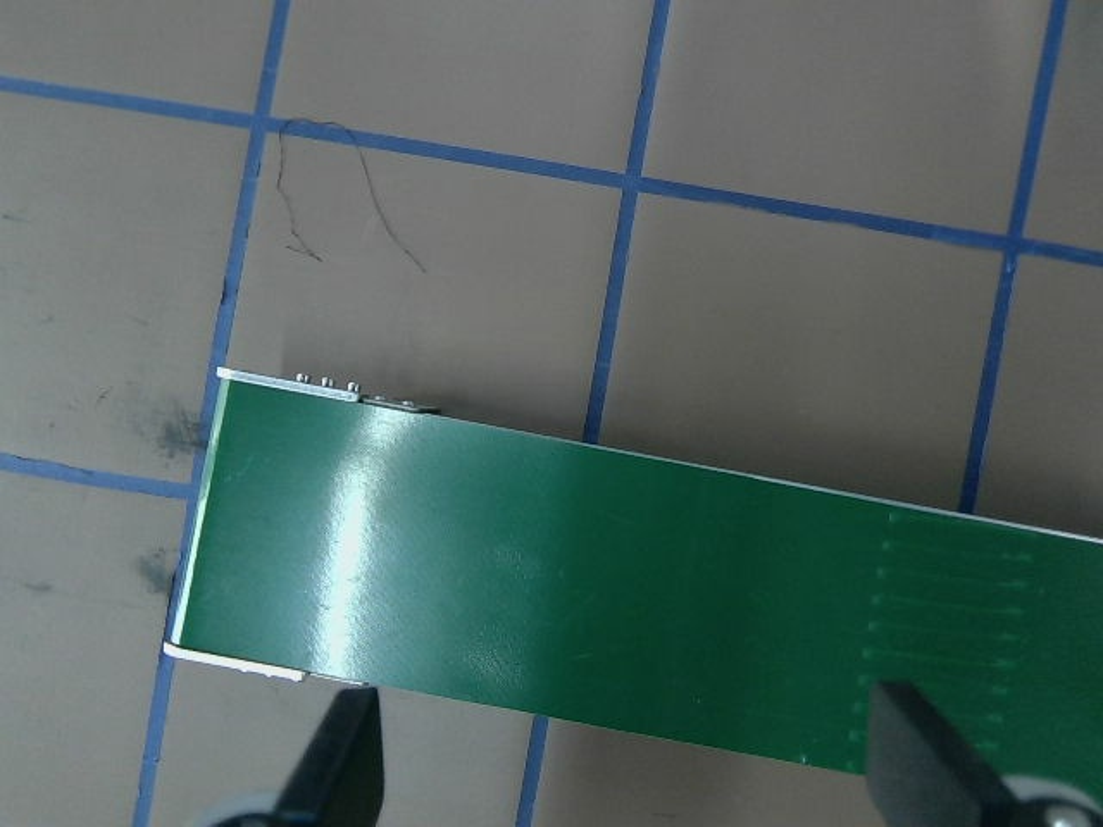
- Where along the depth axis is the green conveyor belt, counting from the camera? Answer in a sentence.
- The z-distance from the camera to the green conveyor belt is 43.6 centimeters.
